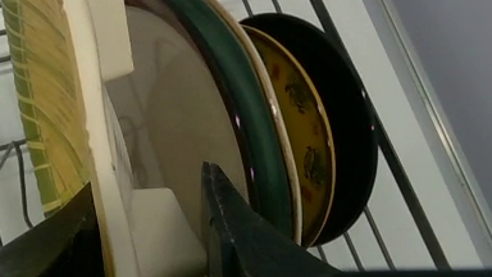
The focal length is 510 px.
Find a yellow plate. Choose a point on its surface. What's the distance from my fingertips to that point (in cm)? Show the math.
Where the fingertips would meet: at (162, 178), depth ≈ 14.9 cm
Yellow plate: at (308, 128), depth ≈ 26.3 cm
Forward = object depth − fingertip depth = 26.3 − 14.9 = 11.4 cm
Right of the fingertips ≈ 7.1 cm
Down from the fingertips ≈ -1.1 cm
Distance = √(forward² + right² + down²) = √(11.4² + 7.1² + (-1.1)²) = 13.5 cm
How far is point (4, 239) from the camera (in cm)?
33.6
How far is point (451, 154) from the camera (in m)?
0.463
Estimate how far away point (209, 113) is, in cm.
20.8
